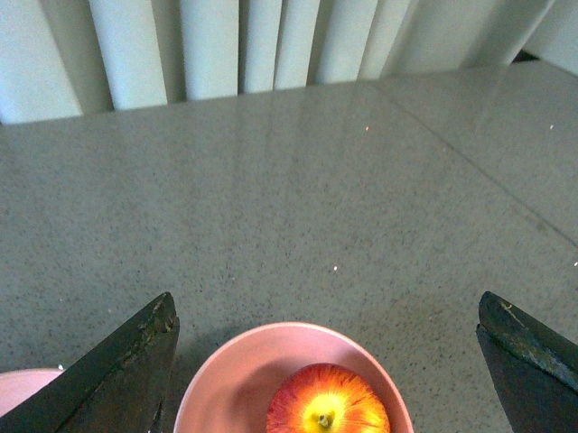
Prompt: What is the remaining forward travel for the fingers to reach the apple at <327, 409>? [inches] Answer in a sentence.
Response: The forward distance from the fingertips along the tool axis to the apple at <327, 409> is 1.4 in.

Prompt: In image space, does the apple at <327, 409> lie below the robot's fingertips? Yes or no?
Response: Yes.

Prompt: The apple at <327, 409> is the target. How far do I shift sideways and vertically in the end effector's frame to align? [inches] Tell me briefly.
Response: You'd move 0.5 in to the right and 4.3 in down.

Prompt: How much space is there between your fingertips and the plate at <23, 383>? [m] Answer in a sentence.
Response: The distance separating the plate at <23, 383> from the fingertips is 0.218 m.

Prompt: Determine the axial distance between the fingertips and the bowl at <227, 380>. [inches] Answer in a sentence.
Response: To be level with the bowl at <227, 380>, the gripper must still advance 2.8 in.

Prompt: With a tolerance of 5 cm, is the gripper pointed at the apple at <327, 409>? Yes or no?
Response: no

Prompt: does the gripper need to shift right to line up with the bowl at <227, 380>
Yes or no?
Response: no

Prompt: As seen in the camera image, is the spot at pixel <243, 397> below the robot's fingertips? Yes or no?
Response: Yes.

